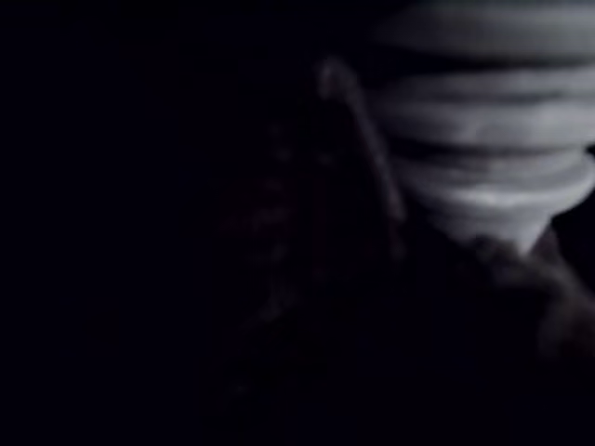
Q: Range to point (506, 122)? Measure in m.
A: About 0.061m from the camera.
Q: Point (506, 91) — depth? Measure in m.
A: I'd say 0.062m.
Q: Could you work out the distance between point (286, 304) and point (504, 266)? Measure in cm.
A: Around 5.5cm.
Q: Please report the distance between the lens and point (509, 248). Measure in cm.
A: 7.3cm, roughly.
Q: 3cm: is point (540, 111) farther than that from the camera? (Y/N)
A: Y
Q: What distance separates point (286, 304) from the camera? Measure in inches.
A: It's 2.9in away.
